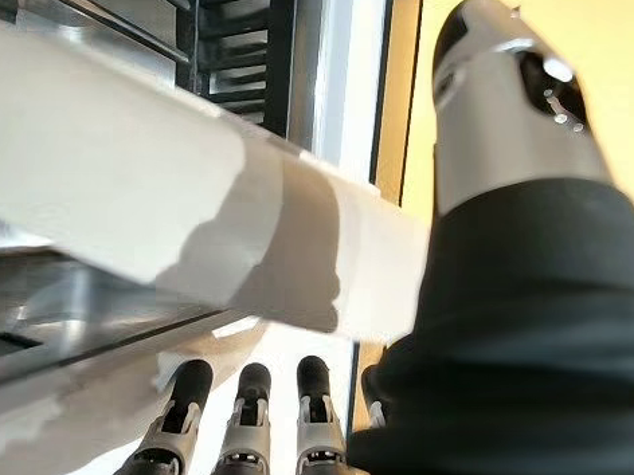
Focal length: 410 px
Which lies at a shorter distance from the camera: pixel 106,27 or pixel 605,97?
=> Pixel 106,27.
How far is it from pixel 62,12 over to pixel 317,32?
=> 141 millimeters.
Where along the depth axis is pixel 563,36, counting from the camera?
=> 328 millimeters.
